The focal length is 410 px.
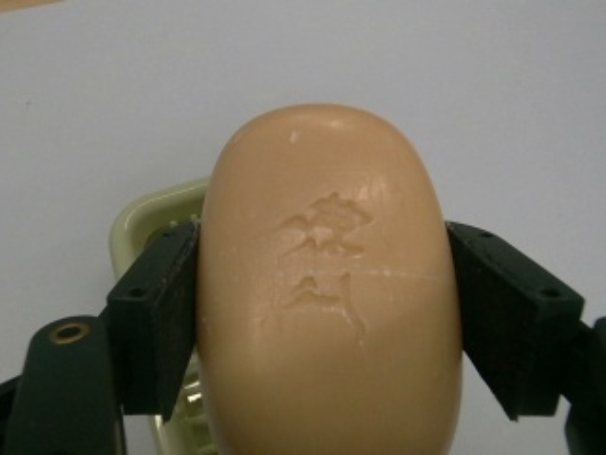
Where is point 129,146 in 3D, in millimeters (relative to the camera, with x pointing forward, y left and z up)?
(211, 91, 42)

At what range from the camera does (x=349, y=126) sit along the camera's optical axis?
0.290 feet

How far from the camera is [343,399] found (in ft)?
0.230

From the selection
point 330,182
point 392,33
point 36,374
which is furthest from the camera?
point 392,33

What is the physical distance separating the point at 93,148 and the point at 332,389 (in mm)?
192

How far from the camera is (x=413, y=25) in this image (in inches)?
11.01

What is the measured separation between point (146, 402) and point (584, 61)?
0.323 metres

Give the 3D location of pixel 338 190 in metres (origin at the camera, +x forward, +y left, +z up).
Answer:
(0.081, -0.007, 0.007)

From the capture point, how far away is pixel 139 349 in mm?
66

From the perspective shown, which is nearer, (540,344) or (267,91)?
(540,344)

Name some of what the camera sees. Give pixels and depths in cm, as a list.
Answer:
- oval peach soap bar [328,285]: 7.5 cm
- pale green plastic dish [152,217]: 15.9 cm

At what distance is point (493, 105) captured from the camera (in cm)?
24.8

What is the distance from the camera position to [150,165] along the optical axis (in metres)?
0.206

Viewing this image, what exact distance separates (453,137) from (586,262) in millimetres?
89

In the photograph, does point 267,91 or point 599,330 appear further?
point 267,91

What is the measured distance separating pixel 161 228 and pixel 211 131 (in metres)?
0.077

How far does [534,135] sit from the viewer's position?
239mm

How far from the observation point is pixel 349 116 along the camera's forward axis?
0.090 meters
